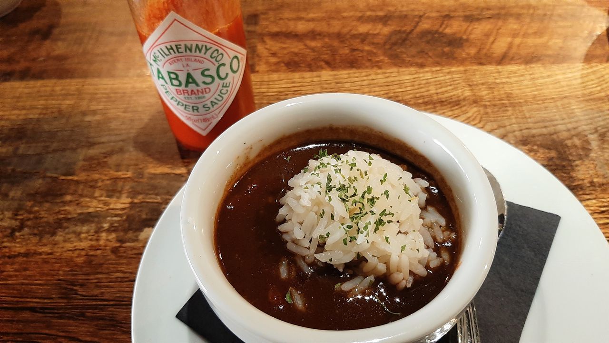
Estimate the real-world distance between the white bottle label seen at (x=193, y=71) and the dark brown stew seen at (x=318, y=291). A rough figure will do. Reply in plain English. Roughly 12 cm.
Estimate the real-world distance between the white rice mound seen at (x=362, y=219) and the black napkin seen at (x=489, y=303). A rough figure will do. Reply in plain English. Roughly 6 cm.
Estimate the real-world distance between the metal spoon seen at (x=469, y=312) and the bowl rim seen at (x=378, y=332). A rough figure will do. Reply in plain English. Roughly 6 cm.
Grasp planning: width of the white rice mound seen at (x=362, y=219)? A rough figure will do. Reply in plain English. Maybe 7 cm.
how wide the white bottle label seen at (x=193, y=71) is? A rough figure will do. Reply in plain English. I'd estimate 5 cm.
